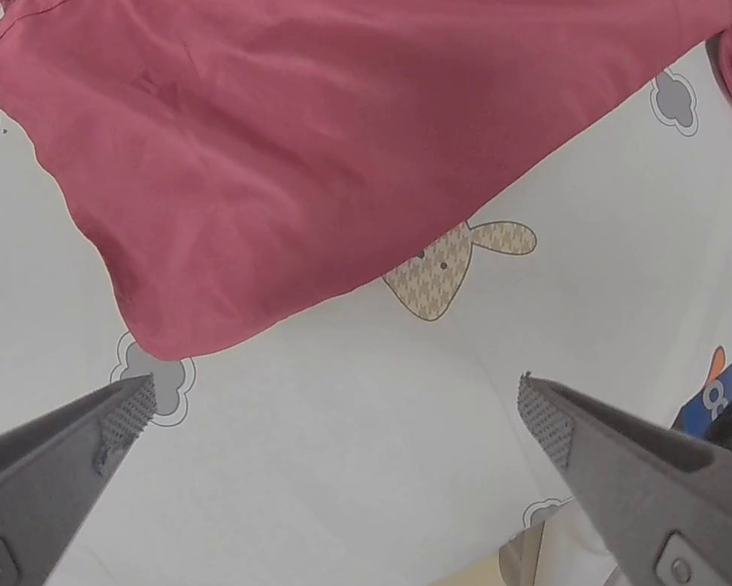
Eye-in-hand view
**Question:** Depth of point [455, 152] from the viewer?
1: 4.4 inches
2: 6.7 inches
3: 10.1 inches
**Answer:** 2

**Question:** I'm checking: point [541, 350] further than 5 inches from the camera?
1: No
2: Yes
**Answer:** 2

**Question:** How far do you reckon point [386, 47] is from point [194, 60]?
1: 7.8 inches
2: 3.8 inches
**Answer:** 2

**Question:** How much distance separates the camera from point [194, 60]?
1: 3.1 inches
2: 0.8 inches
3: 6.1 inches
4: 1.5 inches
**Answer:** 3

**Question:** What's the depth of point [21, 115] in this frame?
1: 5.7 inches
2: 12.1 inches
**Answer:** 1

